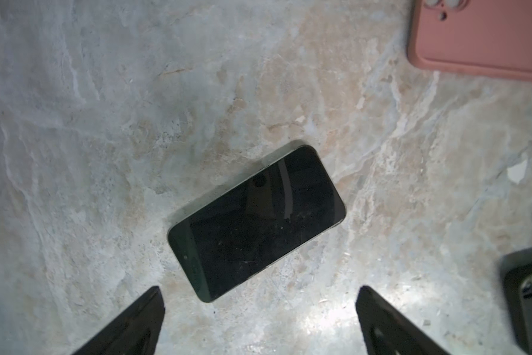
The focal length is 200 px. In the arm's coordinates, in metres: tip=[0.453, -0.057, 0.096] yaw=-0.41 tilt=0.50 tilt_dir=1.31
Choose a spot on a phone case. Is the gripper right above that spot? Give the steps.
Phone case: pixel (473, 34)
Going straight down, the gripper lands at: (263, 245)
Error right in the image ≈ 0.178 m
Error up in the image ≈ 0.169 m
Image right, in the arm's axes = (cos(yaw), sin(yaw)) = (cos(-0.41), sin(-0.41)) = (0.917, -0.399)
Image up, in the arm's axes = (-sin(yaw), cos(yaw)) = (0.399, 0.917)
Move = error right · image right + error up · image up = 0.178 · (0.917, -0.399) + 0.169 · (0.399, 0.917) = (0.231, 0.084) m
Goal = tip + move = (0.453, -0.057) + (0.231, 0.084) = (0.684, 0.027) m
Distance to move = √(0.231² + 0.084²) = 0.246 m
Lined up (within 0.02 m)? 0.246 ≥ 0.02, so no
